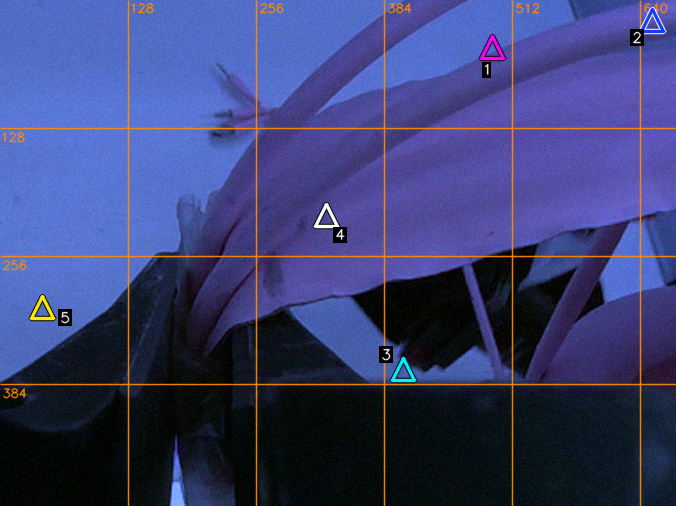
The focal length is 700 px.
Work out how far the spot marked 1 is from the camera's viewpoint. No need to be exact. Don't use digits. seven hundred thirty-nine millimetres
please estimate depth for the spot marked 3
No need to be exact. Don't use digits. five hundred ninety-one millimetres
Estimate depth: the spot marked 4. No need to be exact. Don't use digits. one hundred nine millimetres
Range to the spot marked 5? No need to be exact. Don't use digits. four hundred forty-two millimetres
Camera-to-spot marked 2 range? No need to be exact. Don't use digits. one hundred one millimetres
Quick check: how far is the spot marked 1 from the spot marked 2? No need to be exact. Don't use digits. six hundred seventy-four millimetres
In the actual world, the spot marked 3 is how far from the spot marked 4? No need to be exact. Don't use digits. four hundred ninety-five millimetres
